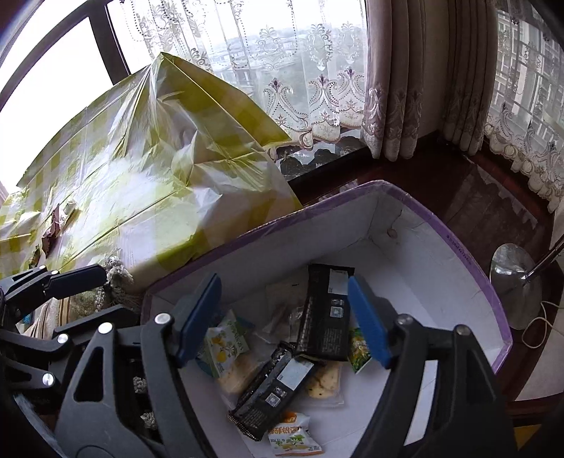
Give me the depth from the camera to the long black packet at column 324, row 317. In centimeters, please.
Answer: 23 cm.
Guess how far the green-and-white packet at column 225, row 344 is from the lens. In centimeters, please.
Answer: 22 cm.
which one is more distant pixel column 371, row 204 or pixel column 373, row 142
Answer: Pixel column 373, row 142.
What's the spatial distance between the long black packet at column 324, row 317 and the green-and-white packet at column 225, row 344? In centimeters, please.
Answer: 12 cm.
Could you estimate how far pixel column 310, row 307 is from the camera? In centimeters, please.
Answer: 24 cm.
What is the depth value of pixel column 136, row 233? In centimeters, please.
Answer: 21 cm.
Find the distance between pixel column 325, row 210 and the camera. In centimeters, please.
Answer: 23 cm.
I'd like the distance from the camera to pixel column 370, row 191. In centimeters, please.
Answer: 23 cm.
